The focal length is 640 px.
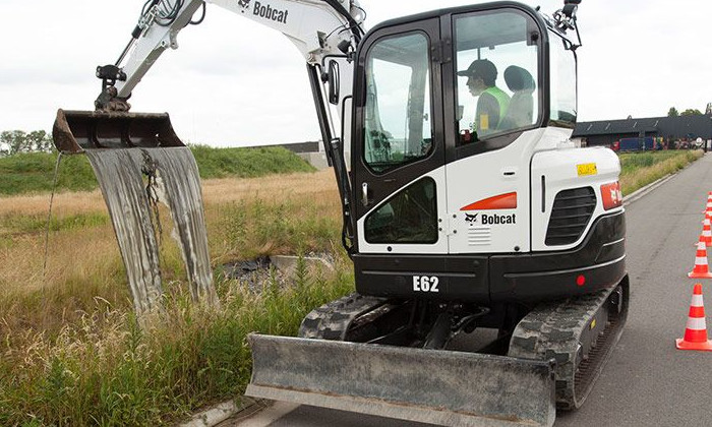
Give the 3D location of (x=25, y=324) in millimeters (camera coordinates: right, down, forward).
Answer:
(-3600, 1215, 6930)

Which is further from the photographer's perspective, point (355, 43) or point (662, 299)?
point (662, 299)

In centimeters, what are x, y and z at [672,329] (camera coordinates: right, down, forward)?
(339, 125, 680)

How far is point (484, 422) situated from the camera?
4051mm

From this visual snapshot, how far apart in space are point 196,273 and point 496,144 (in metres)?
4.02

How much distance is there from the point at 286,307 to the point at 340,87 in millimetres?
2198

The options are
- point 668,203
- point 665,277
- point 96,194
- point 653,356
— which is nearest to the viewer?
point 653,356

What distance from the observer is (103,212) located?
17484 mm

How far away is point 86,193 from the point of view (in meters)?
28.2

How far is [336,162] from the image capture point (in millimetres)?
5918

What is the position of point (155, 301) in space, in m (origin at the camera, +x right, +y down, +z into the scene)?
(-1.99, 0.87, 6.31)

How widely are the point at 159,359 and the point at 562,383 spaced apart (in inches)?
117

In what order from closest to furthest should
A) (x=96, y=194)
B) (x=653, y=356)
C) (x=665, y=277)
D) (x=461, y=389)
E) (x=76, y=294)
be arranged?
(x=461, y=389), (x=653, y=356), (x=76, y=294), (x=665, y=277), (x=96, y=194)

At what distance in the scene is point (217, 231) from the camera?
1213cm

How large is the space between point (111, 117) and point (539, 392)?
5192 mm

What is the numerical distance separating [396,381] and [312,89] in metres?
3.15

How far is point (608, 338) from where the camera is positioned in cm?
591

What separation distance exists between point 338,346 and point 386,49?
7.61 feet

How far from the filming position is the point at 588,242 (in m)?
4.73

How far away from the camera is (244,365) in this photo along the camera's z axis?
208 inches

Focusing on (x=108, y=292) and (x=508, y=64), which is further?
(x=108, y=292)

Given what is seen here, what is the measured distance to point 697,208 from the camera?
18672mm

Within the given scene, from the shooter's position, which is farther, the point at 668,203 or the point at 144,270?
the point at 668,203
